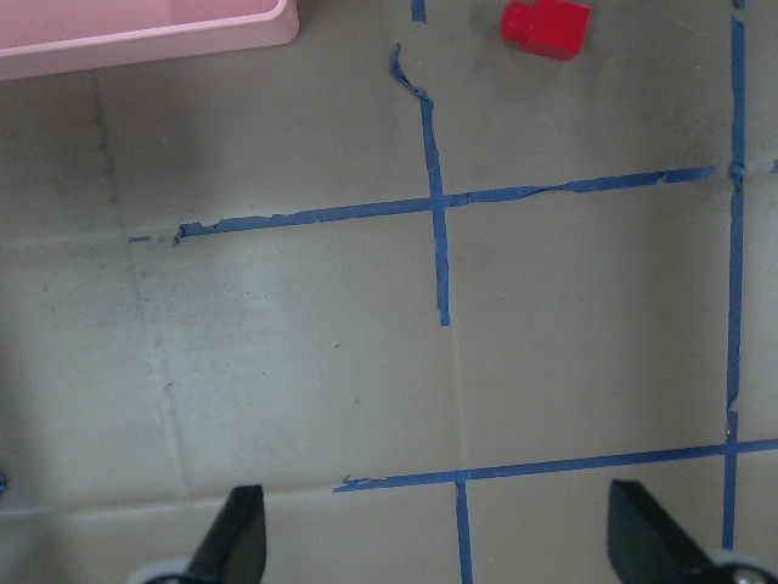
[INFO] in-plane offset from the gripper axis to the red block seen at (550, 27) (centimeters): right 9.8, up 21.5
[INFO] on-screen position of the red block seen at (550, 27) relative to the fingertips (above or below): above
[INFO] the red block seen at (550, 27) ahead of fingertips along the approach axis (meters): 0.259
